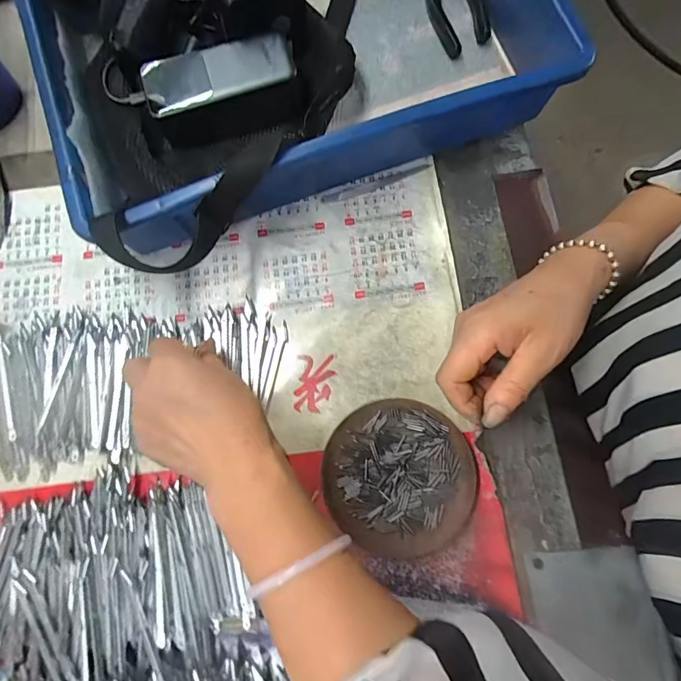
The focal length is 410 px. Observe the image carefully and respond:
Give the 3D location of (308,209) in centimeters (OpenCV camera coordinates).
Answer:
(-3.0, -12.3, 38.5)

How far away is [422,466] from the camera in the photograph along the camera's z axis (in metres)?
0.333

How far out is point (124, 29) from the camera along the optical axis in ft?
1.120

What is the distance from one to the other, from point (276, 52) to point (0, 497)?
0.436 m

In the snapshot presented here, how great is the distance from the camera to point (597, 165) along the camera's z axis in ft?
3.606

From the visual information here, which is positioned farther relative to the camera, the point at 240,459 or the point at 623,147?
the point at 623,147

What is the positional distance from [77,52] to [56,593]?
0.482m

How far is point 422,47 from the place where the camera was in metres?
0.404

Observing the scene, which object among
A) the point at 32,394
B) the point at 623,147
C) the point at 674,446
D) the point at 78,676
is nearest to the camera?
the point at 674,446

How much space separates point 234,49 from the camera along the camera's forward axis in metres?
0.351

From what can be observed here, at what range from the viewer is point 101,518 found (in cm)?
31.1

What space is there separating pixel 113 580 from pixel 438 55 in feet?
1.749

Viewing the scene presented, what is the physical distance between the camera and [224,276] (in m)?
0.375

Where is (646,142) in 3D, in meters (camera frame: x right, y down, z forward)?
(0.790, -0.510, 1.057)

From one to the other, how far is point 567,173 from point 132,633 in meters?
1.311

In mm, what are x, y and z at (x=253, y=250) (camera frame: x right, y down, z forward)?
(-81, -83, 379)

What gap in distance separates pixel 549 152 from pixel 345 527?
1150 mm

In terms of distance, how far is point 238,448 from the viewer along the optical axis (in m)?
0.239

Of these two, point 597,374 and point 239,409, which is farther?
point 597,374

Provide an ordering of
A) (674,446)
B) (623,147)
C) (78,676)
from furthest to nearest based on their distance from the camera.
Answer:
(623,147), (78,676), (674,446)

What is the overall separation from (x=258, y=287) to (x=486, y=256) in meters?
0.209

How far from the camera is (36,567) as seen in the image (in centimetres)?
30.7

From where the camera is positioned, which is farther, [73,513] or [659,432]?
[73,513]
